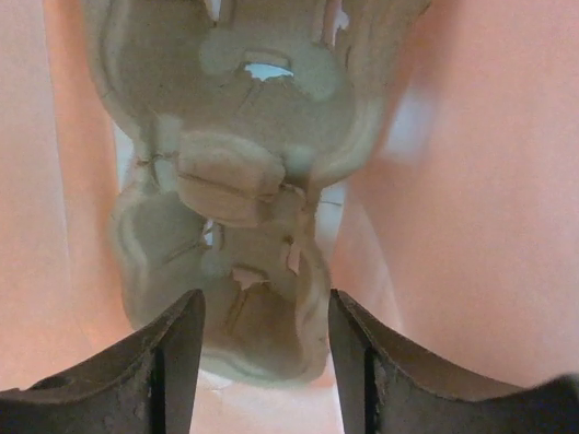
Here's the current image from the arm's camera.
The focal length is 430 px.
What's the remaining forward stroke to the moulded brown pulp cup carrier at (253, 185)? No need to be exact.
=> 0.02 m
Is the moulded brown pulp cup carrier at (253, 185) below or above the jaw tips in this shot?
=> Above
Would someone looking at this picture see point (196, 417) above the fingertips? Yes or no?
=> No
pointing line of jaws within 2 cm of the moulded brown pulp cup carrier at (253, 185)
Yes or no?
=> No
